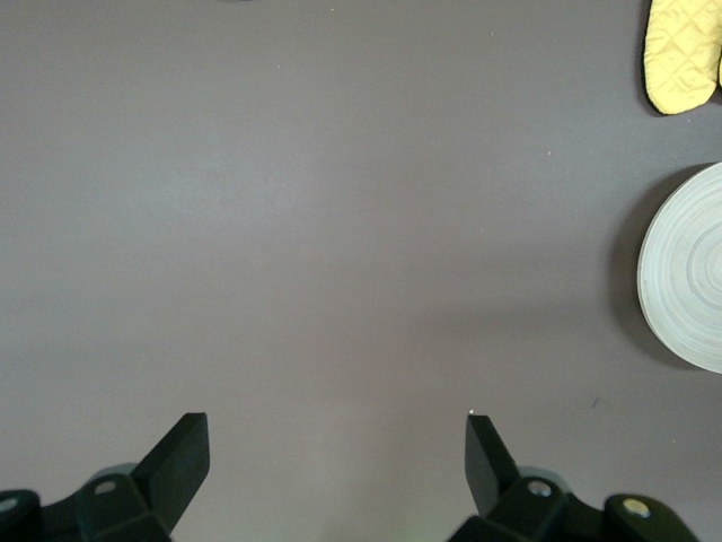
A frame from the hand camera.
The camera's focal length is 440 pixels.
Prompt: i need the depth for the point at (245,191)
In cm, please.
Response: 62.6cm

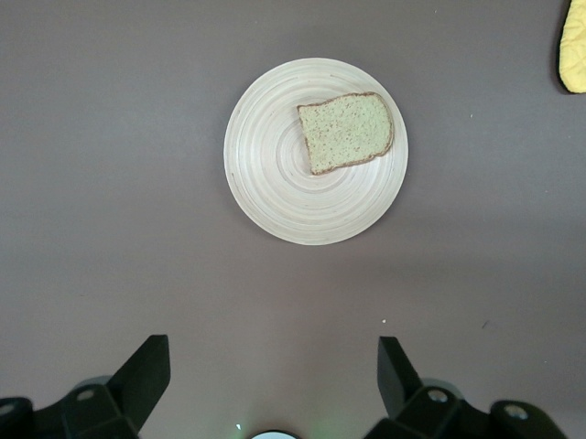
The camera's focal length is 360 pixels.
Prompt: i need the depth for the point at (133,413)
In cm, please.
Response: 12.0cm

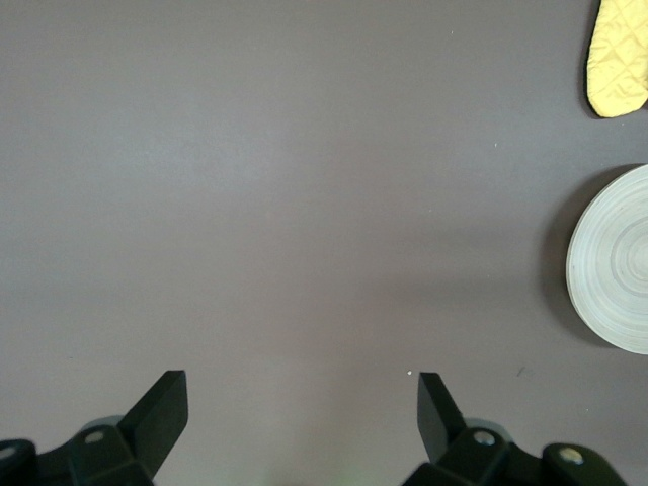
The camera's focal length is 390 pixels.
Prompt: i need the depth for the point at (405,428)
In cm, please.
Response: 67.8cm

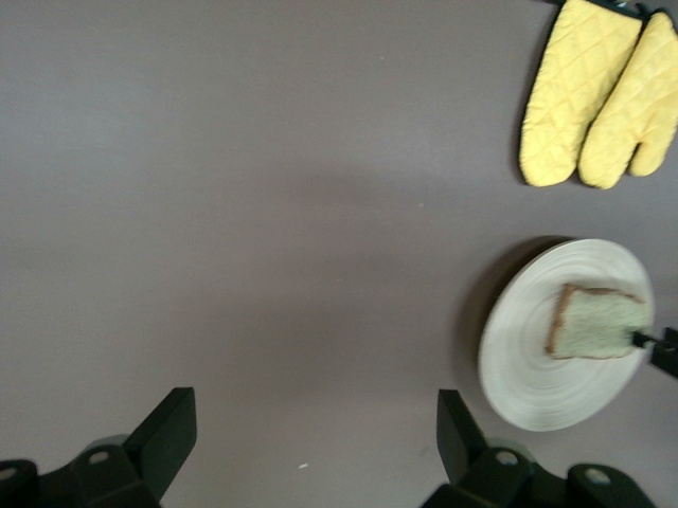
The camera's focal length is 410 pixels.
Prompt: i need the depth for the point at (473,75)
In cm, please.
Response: 50.5cm

